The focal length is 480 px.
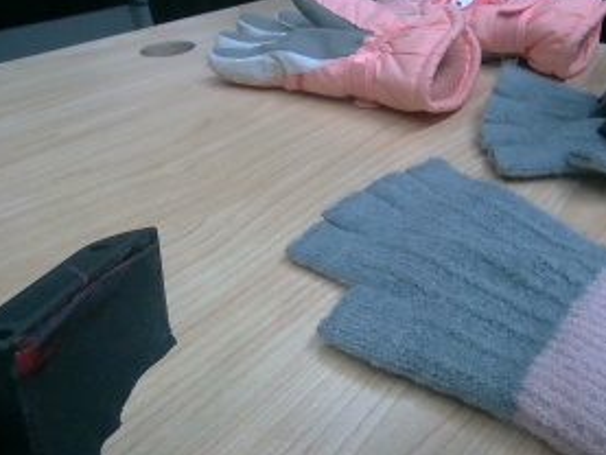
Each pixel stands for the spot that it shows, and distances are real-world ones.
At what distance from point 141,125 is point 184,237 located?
13.3 cm

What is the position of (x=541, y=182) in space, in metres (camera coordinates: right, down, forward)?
(0.120, -0.023, 0.229)

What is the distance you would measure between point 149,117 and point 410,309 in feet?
0.791

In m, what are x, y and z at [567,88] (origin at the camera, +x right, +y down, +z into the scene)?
(0.171, -0.090, 0.290)

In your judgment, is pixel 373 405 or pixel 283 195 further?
pixel 283 195

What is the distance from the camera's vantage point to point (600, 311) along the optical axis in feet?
0.467

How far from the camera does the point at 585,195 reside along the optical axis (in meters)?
0.217

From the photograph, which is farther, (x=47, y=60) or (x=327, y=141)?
(x=47, y=60)

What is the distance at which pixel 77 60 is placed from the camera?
444 millimetres

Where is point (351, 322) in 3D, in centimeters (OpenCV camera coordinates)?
(1.6, 3.2, 15.7)

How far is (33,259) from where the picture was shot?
214 millimetres

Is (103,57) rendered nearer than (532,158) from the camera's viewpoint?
No

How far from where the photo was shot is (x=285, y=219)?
22.1 cm

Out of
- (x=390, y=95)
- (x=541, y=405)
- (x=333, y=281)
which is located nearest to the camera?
(x=541, y=405)

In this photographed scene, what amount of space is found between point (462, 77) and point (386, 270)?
0.617 feet

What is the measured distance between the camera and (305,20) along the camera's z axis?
35.9 cm

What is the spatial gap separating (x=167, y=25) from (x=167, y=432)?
48.3 cm

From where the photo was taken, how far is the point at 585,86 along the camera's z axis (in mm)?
320

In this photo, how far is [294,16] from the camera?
0.370 meters

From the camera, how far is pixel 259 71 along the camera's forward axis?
1.107 feet

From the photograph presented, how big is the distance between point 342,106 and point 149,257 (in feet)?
0.829

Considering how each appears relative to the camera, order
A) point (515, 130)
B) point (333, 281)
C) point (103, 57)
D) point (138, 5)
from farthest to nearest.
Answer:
point (138, 5), point (103, 57), point (515, 130), point (333, 281)

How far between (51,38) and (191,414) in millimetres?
1628
